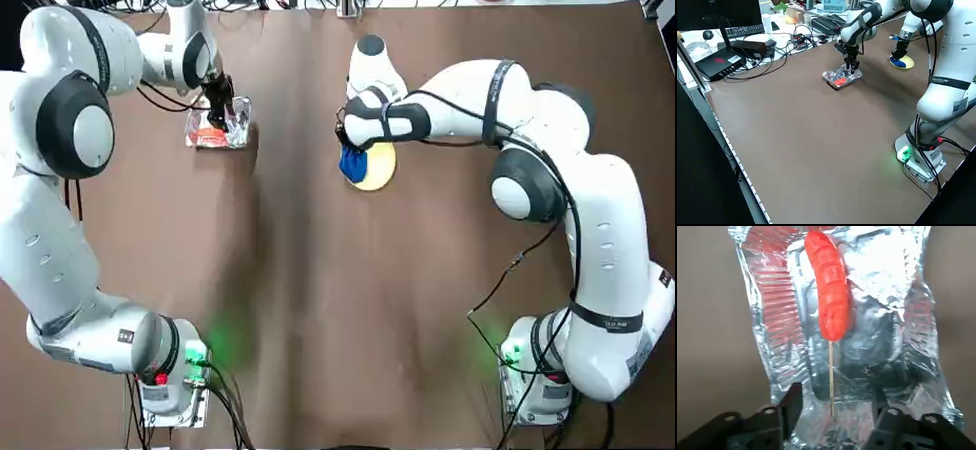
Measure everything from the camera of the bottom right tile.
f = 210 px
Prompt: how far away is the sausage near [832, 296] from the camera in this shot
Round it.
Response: 19 centimetres

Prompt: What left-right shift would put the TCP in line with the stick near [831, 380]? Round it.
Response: left by 1 centimetre

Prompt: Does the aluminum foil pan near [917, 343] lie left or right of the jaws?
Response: right

